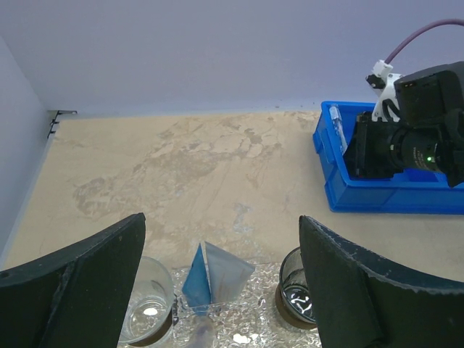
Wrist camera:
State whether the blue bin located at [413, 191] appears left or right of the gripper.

right

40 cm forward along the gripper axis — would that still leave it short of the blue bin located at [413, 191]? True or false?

False.

